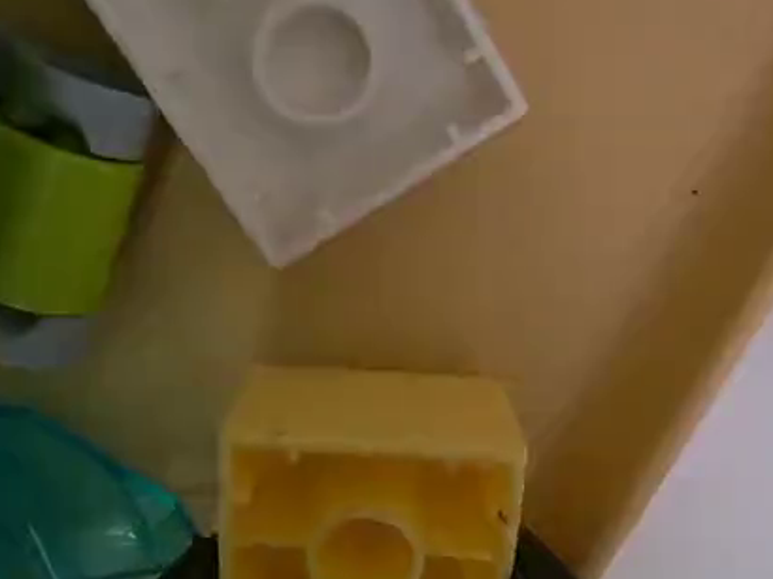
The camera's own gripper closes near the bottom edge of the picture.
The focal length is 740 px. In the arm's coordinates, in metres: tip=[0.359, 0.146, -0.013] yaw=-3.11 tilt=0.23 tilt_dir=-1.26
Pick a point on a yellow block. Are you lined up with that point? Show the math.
Yellow block: at (374, 504)
Going straight down, the gripper lands at: (363, 570)
Offset right in the picture ≈ 0.002 m
Offset up in the picture ≈ 0.018 m
Picture right, in the arm's axes = (cos(yaw), sin(yaw)) = (cos(-3.11), sin(-3.11)) = (-1.000, -0.032)
Picture up, in the arm's axes = (-sin(yaw), cos(yaw)) = (0.032, -1.000)
Move = offset right × picture right + offset up × picture up = 0.002 × (-1.000, -0.032) + 0.018 × (0.032, -1.000) = (-0.001, -0.018) m
Goal = tip + move = (0.359, 0.146) + (-0.001, -0.018) = (0.358, 0.128) m
Length of the move = √((-0.001)² + (-0.018)²) = 0.018 m
Lined up (within 0.02 m)? 0.018 < 0.02, so yes
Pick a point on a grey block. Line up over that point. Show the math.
Grey block: at (249, 23)
Going straight down, the gripper lands at: (363, 570)
Offset right in the picture ≈ -0.011 m
Offset up in the picture ≈ 0.065 m
Picture right, in the arm's axes = (cos(yaw), sin(yaw)) = (cos(-3.11), sin(-3.11)) = (-1.000, -0.032)
Picture up, in the arm's axes = (-sin(yaw), cos(yaw)) = (0.032, -1.000)
Move = offset right × picture right + offset up × picture up = -0.011 × (-1.000, -0.032) + 0.065 × (0.032, -1.000) = (0.013, -0.065) m
Goal = tip + move = (0.359, 0.146) + (0.013, -0.065) = (0.372, 0.081) m
Length of the move = √(0.013² + (-0.065)²) = 0.066 m
Lined up to begin with (within 0.02 m)? 0.066 ≥ 0.02, so no
